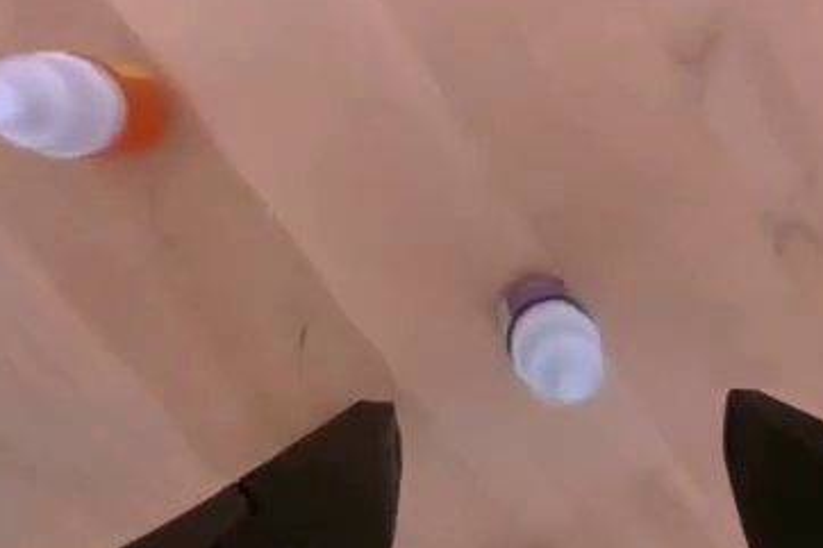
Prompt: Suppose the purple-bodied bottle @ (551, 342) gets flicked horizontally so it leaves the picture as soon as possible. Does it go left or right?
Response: Right.

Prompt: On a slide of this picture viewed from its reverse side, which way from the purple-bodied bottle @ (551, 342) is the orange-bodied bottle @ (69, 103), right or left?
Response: Right.

